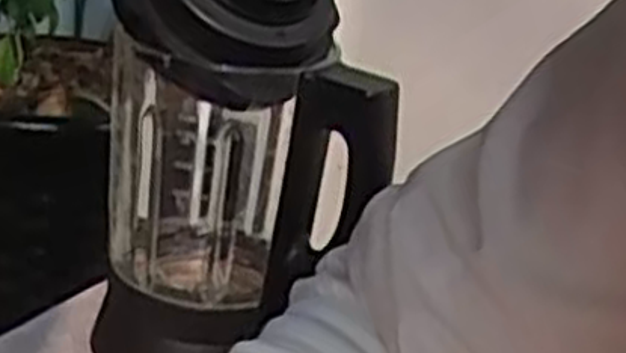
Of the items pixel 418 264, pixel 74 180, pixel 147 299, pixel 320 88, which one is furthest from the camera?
pixel 74 180

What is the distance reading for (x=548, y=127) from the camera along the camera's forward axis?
1.084 feet

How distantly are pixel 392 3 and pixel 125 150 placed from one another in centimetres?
29.6

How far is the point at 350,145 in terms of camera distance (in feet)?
2.227

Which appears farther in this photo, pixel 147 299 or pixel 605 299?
pixel 147 299

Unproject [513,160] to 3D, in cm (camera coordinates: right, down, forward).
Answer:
(6.0, -0.5, 34.3)

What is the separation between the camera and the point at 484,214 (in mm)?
344

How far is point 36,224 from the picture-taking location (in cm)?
95.3

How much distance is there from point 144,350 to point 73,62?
1.491 ft

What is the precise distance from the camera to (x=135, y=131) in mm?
705

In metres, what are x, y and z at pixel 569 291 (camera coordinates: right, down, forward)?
(0.071, 0.032, 0.320)

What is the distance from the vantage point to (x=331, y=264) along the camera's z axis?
417 mm

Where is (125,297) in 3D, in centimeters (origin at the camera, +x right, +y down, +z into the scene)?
(-12.5, 8.1, 74.0)

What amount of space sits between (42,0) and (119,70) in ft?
0.997

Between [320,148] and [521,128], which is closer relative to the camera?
[521,128]

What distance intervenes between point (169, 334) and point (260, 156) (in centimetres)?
15.1

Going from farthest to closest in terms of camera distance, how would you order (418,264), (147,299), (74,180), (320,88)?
(74,180), (147,299), (320,88), (418,264)

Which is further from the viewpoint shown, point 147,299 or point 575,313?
point 147,299

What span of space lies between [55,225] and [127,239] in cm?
23.3

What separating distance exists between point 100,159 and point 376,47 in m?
0.242

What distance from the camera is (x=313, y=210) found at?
705 millimetres

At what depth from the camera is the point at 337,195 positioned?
2.273 feet

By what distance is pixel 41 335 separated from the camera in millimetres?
793
